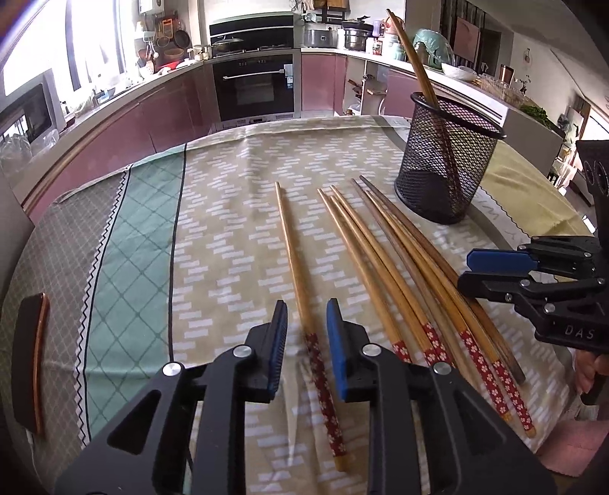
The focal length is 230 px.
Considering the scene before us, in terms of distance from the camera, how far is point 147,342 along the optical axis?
11.5 centimetres

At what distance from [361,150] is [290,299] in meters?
0.210

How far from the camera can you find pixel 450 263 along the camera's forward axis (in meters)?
0.158

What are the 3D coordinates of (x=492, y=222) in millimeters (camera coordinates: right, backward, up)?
(195, -188, 25)

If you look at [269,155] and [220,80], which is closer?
[269,155]

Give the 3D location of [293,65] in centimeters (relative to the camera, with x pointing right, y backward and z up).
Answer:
(-11.8, -168.3, 166.9)

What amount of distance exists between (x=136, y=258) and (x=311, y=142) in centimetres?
23.2

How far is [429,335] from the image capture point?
4.65 inches

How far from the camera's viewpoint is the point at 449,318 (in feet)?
0.418

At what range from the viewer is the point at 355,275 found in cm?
15.4

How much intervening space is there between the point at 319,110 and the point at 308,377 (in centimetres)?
249.5

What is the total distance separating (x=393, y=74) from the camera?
0.982 metres

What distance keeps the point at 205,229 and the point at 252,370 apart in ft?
0.447

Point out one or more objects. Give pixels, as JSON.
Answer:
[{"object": "black mesh holder", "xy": [445, 167]}]

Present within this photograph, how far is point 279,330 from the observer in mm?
96

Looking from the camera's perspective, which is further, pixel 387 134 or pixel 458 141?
pixel 387 134

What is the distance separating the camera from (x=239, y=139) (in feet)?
0.851

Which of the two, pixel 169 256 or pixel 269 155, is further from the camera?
pixel 269 155
